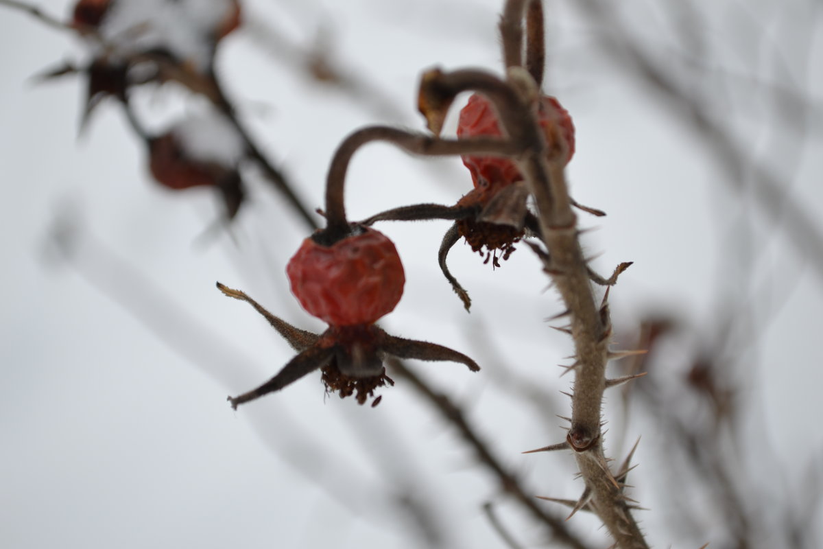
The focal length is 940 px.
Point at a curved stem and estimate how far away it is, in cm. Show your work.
Pixel: (404, 144)
Edge pixels: (326, 184), (506, 141)
Apparent span = sqrt((506 - 326)**2 + (184 - 141)**2) = 185 px
True span ~ 2.6 cm
Distance = focal length * true span / apparent span = 940 * 2.6 / 185 = 13.2 cm
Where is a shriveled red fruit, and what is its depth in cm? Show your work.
Pixel: (348, 278)
Edge pixels: (289, 281), (404, 275)
Apparent span = sqrt((404 - 289)**2 + (281 - 275)**2) = 115 px
True span ~ 1.9 cm
Distance = focal length * true span / apparent span = 940 * 1.9 / 115 = 15.5 cm
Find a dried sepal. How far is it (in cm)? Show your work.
Pixel: (289, 372)
Edge pixels: (231, 407), (333, 348)
Apparent span = sqrt((333 - 231)**2 + (407 - 348)**2) = 118 px
True span ~ 1.9 cm
Distance = focal length * true span / apparent span = 940 * 1.9 / 118 = 15.1 cm
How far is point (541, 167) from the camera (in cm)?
12.1
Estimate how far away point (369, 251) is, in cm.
15.1
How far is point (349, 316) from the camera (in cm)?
15.4
